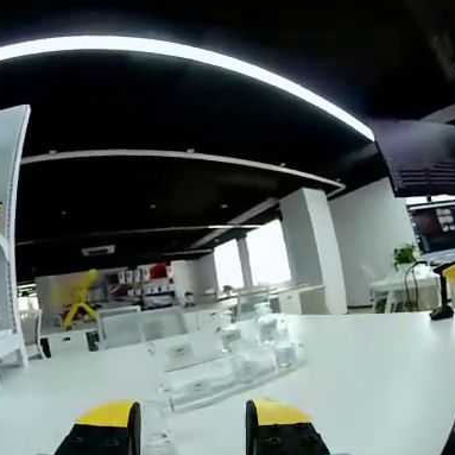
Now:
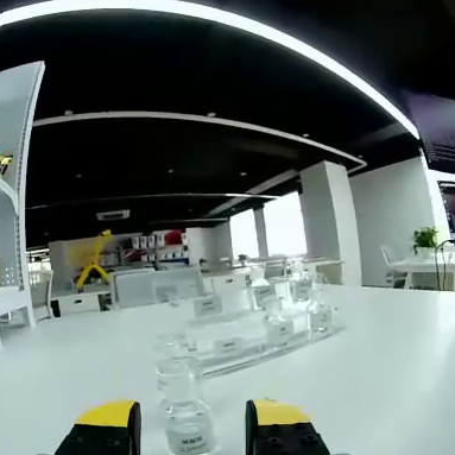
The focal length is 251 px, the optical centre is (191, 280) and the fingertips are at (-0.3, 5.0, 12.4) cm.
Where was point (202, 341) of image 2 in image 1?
[175, 383]
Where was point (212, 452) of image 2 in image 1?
out of view
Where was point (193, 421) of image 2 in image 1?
[162, 446]
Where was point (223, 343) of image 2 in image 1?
[194, 384]
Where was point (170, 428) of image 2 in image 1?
[144, 451]
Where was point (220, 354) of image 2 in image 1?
[191, 393]
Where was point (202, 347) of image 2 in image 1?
[175, 387]
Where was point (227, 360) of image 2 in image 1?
[197, 398]
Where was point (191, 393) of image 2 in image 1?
[160, 427]
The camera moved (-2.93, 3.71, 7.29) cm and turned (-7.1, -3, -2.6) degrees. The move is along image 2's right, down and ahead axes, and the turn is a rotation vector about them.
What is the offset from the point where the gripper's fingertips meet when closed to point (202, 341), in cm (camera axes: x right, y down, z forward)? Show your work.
Same point in image 1: (175, 383)
Lens distortion: too large to triangulate
Depth: about 38.1 cm
Right of the camera: about 1.6 cm
Down from the camera: about 9.5 cm
From the fingertips = (right, down, depth) - fingertips = (1.6, 9.5, 38.1) - (-0.3, 5.0, 12.4) = (1.9, 4.5, 25.7) cm
Between the fingers? no
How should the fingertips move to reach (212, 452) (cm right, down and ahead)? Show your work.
Same point in image 1: out of view, so can't triangulate
Depth: about 19.2 cm
Right of the camera: about 1.9 cm
Down from the camera: about 15.9 cm
From the fingertips = (right, down, depth) - fingertips = (1.9, 15.9, 19.2) - (-0.3, 5.0, 12.4) = (2.2, 10.9, 6.8) cm
Between the fingers? no
